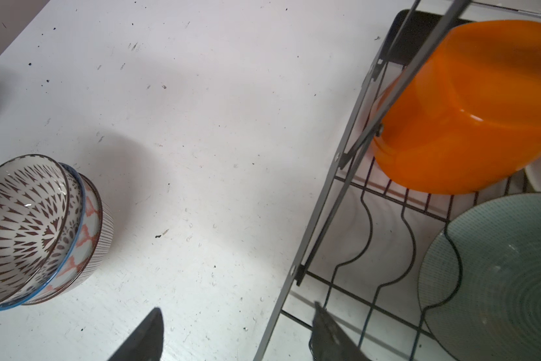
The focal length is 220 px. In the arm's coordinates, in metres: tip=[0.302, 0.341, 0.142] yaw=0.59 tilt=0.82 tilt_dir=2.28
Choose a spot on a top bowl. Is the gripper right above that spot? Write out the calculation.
Top bowl: pixel (10, 231)
Going straight down, the gripper lands at: (253, 296)
Gap right in the image ≈ -0.232 m
Gap up in the image ≈ 0.058 m
Image right, in the arm's axes = (cos(yaw), sin(yaw)) = (cos(0.59), sin(0.59)) = (0.831, 0.556)
Image up, in the arm's axes = (-sin(yaw), cos(yaw)) = (-0.556, 0.831)
Move = gap right × image right + gap up × image up = -0.232 × (0.831, 0.556) + 0.058 × (-0.556, 0.831) = (-0.225, -0.081) m
Target = tip + move = (0.302, 0.341) + (-0.225, -0.081) = (0.077, 0.260) m
Distance to move = √((-0.225)² + (-0.081)²) = 0.239 m
Lined up (within 0.02 m)? 0.239 ≥ 0.02, so no
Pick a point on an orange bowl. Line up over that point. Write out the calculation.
Orange bowl: pixel (469, 101)
Going straight down, the gripper lands at: (253, 296)
Gap right in the image ≈ 0.148 m
Gap up in the image ≈ 0.113 m
Image right, in the arm's axes = (cos(yaw), sin(yaw)) = (cos(0.59), sin(0.59)) = (0.831, 0.556)
Image up, in the arm's axes = (-sin(yaw), cos(yaw)) = (-0.556, 0.831)
Move = gap right × image right + gap up × image up = 0.148 × (0.831, 0.556) + 0.113 × (-0.556, 0.831) = (0.060, 0.176) m
Target = tip + move = (0.302, 0.341) + (0.060, 0.176) = (0.362, 0.517) m
Distance to move = √(0.060² + 0.176²) = 0.186 m
Lined up before the move (within 0.02 m)? 0.186 ≥ 0.02, so no
